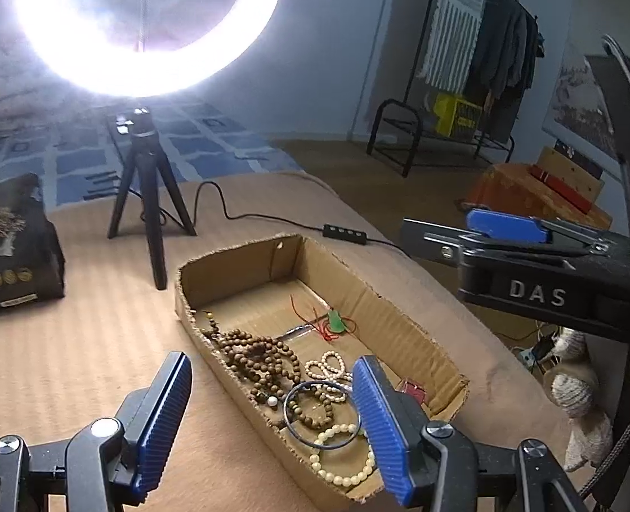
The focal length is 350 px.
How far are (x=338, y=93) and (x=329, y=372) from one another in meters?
1.959

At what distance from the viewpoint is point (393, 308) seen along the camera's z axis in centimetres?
34.1

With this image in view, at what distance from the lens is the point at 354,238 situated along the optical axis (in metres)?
0.535

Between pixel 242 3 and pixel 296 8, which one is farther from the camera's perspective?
pixel 296 8

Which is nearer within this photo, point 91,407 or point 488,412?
point 91,407

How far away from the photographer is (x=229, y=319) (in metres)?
0.347

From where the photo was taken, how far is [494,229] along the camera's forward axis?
0.209 meters

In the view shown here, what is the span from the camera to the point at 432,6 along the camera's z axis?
1.422m

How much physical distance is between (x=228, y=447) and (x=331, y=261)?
0.222 meters

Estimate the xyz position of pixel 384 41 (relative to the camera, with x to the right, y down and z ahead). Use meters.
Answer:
(0.480, -1.346, 1.866)

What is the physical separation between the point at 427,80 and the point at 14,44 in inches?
74.76

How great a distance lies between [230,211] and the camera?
1.767 ft

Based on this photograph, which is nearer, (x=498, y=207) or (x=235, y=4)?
(x=235, y=4)

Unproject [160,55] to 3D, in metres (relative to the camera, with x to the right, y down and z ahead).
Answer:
(-0.144, -0.201, 0.276)

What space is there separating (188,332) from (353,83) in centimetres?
202.4

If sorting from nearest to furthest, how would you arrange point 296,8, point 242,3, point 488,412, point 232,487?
point 232,487
point 242,3
point 488,412
point 296,8

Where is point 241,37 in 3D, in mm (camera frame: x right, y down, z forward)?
(-66, -222, 295)

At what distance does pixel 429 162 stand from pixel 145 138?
2.140 m

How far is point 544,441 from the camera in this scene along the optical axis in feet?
1.006

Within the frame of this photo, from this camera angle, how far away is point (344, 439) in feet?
0.879

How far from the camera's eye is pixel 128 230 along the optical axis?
44.0cm

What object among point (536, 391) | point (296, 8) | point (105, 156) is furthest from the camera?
point (296, 8)

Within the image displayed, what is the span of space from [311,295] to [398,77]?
85.97 inches
